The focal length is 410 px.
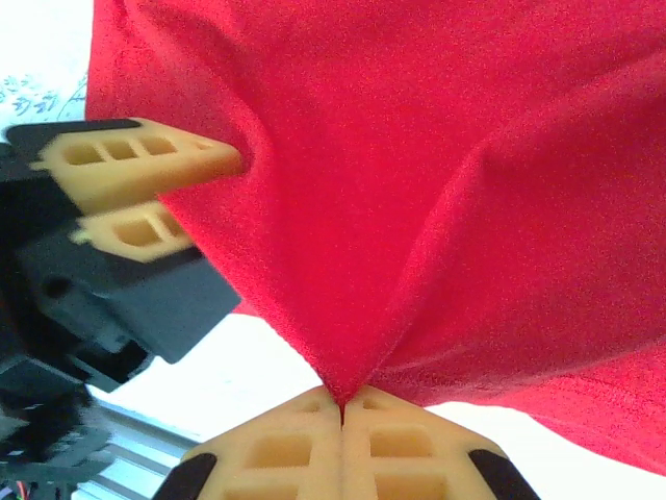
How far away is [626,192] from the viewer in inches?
6.04

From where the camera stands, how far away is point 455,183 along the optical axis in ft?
0.57

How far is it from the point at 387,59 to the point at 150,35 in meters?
0.17

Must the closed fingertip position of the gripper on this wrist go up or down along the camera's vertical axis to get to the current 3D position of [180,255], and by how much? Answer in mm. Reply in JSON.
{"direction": "up", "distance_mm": 34}

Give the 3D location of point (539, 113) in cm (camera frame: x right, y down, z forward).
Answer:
(8.3, -5.6, 16.4)

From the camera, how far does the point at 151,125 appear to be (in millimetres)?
148

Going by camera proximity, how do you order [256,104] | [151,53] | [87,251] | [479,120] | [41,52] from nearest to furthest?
[87,251], [479,120], [256,104], [151,53], [41,52]

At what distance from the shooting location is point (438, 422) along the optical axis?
0.07 meters

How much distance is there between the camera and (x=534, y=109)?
168 mm

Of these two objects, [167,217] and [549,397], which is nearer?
[167,217]

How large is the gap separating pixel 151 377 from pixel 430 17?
28.8cm

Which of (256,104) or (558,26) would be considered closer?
(558,26)

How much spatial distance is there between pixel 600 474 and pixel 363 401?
158mm

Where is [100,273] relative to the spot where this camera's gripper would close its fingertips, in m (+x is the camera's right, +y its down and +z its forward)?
(-0.060, -0.030, 0.008)

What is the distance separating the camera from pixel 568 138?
15.9cm

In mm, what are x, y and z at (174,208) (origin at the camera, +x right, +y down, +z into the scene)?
(-48, -12, 121)

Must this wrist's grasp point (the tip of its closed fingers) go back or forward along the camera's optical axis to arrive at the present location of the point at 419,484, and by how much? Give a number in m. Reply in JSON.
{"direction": "back", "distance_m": 0.034}

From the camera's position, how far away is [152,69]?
0.27 meters

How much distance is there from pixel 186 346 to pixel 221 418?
154 mm

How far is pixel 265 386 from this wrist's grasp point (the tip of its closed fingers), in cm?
16.9

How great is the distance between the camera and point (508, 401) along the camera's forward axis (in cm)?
16.8

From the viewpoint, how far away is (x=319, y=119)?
8.35 inches

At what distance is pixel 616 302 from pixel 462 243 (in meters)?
0.06

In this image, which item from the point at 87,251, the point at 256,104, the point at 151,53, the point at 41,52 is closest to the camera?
the point at 87,251

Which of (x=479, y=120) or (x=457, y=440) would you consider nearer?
(x=457, y=440)

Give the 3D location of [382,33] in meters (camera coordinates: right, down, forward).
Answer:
(0.023, -0.106, 0.199)
